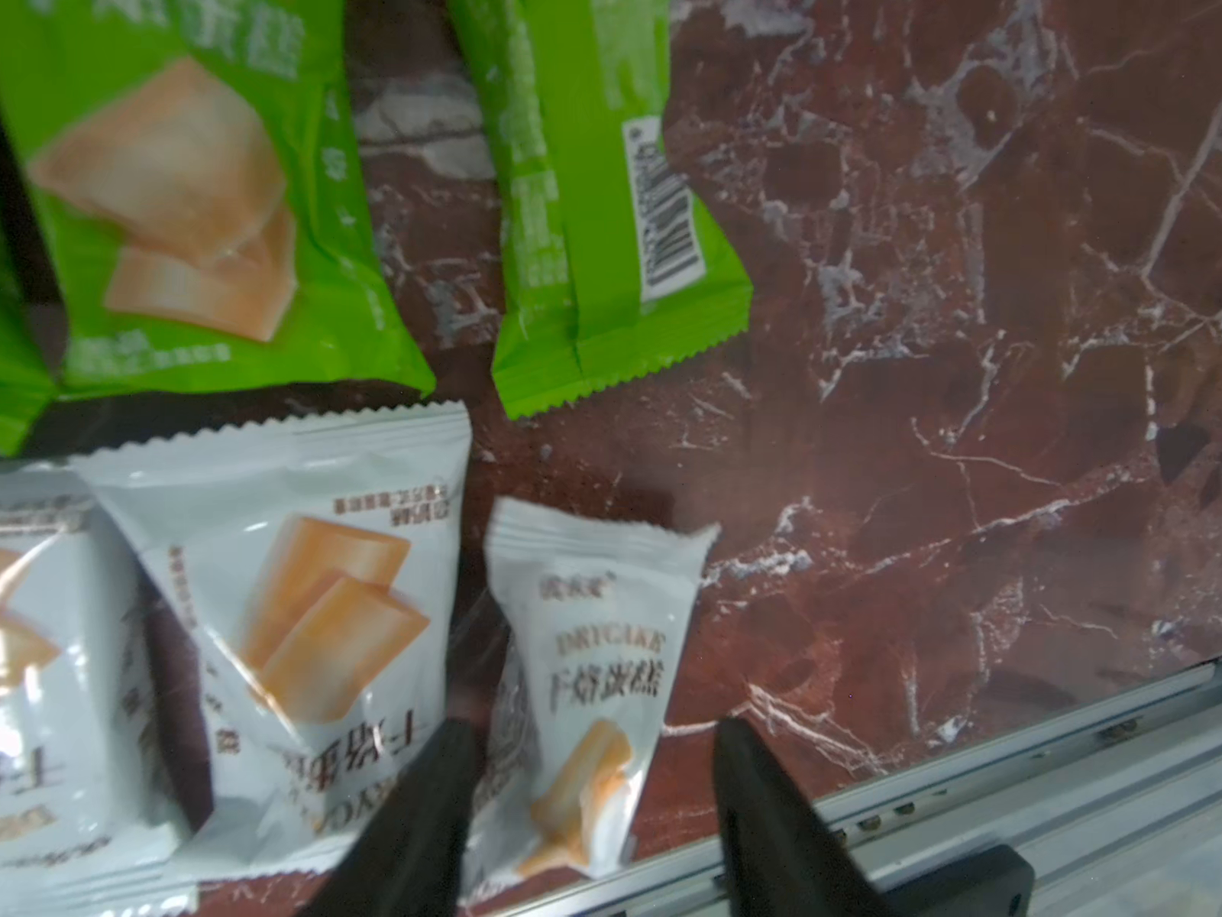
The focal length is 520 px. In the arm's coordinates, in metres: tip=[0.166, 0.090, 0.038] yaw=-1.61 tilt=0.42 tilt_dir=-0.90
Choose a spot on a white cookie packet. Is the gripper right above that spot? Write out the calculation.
White cookie packet: at (26, 816)
Going straight down, the gripper lands at: (551, 646)
Offset right in the image ≈ -0.092 m
Offset up in the image ≈ -0.003 m
Image right, in the arm's axes = (cos(yaw), sin(yaw)) = (cos(-1.61), sin(-1.61)) = (-0.039, -0.999)
Image up, in the arm's axes = (-sin(yaw), cos(yaw)) = (0.999, -0.039)
Move = offset right × image right + offset up × image up = -0.092 × (-0.039, -0.999) + (-0.003) × (0.999, -0.039) = (0.001, 0.092) m
New position = tip + move = (0.166, 0.090) + (0.001, 0.092) = (0.167, 0.182) m
Distance to move = √(0.001² + 0.092²) = 0.092 m
Lined up (within 0.02 m)? 0.092 ≥ 0.02, so no
